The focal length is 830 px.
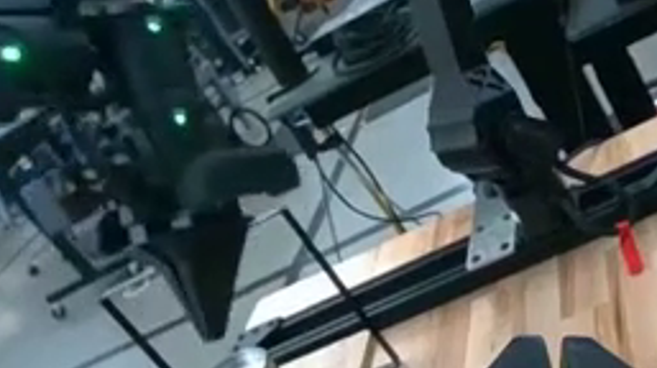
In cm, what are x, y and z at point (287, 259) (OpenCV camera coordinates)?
(-15.8, 32.7, 363.2)

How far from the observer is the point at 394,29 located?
1.15m

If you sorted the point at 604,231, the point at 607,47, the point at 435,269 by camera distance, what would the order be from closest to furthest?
the point at 604,231 → the point at 435,269 → the point at 607,47

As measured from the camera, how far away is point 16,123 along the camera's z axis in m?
0.52

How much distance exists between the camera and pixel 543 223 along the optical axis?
0.73 metres

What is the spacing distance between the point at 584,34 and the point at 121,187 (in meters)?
0.69

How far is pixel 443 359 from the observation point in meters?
0.70

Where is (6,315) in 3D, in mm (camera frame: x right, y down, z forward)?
(-1860, 789, 5252)

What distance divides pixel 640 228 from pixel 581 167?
15.4 cm

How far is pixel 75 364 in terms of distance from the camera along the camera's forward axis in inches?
153.73

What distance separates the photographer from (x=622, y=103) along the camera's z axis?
1.32 meters

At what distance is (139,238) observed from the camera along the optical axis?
537 millimetres

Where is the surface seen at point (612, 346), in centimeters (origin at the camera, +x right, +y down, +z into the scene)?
(20.9, 12.0, 58.0)

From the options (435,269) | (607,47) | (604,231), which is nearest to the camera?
(604,231)

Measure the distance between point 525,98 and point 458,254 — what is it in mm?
343

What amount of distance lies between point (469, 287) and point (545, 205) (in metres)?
0.11

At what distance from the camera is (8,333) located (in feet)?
16.19

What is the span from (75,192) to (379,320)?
37.8 cm

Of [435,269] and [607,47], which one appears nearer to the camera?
[435,269]

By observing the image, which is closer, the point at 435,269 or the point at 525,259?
the point at 525,259

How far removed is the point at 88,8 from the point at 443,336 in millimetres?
396

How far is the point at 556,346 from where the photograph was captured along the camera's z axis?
616 mm
